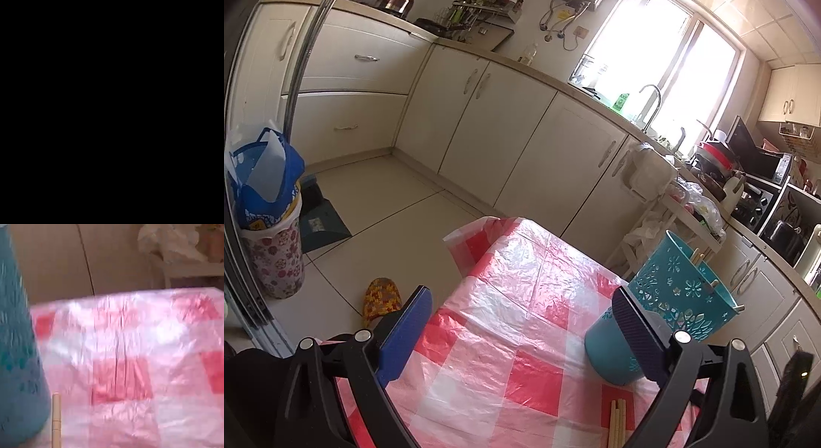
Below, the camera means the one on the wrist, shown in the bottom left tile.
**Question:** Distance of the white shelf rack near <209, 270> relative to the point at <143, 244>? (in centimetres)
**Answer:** About 22.7 cm

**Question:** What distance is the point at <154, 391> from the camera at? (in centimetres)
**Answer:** About 21.1 cm

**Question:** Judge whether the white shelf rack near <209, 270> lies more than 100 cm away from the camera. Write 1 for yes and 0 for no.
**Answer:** 0

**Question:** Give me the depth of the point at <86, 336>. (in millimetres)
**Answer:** About 292 mm

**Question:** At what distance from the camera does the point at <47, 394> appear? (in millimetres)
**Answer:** About 207 mm

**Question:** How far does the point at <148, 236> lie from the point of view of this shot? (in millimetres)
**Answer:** About 734 mm

